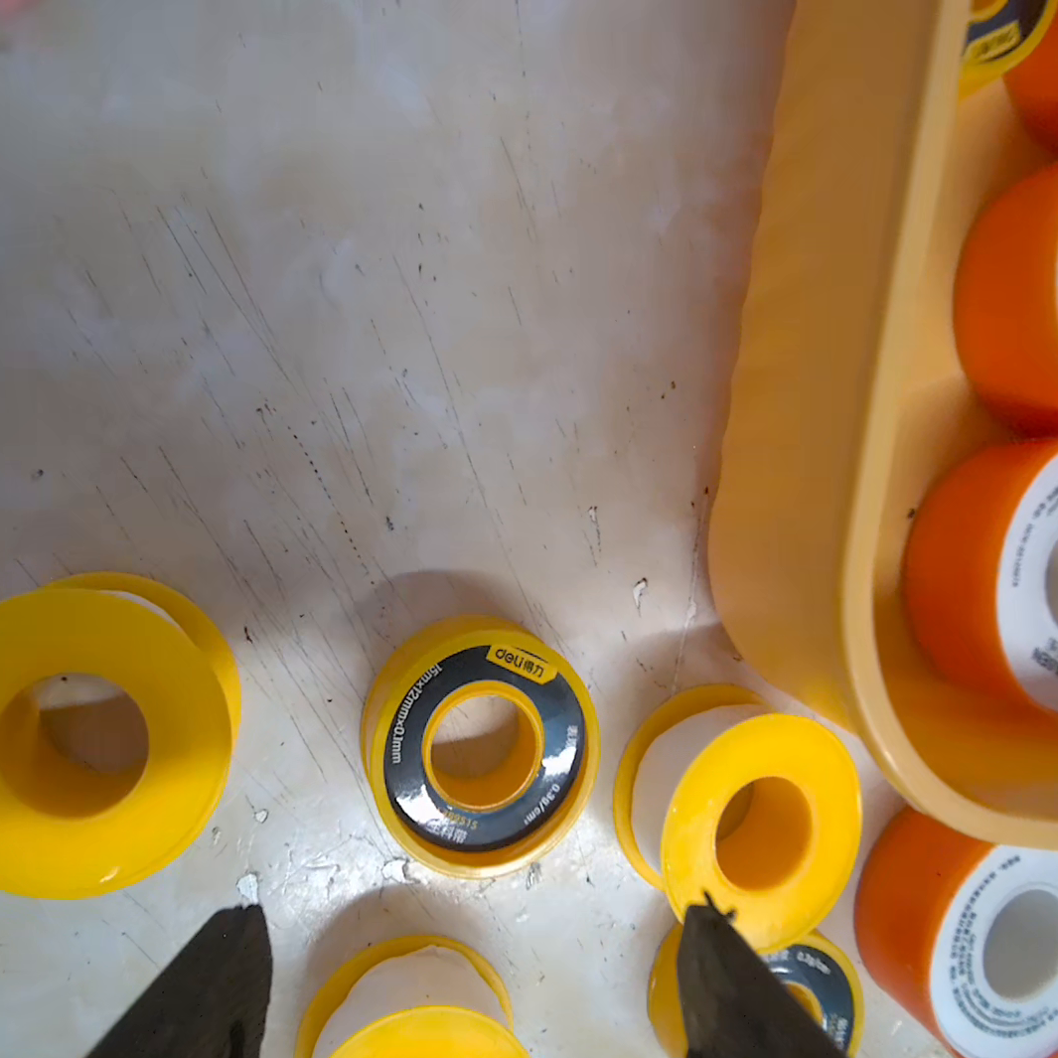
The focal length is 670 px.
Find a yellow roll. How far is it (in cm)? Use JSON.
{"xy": [56, 830], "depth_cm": 12.5}
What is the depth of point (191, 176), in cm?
14.2
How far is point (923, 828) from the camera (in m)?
0.187
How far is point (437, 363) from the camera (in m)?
0.156
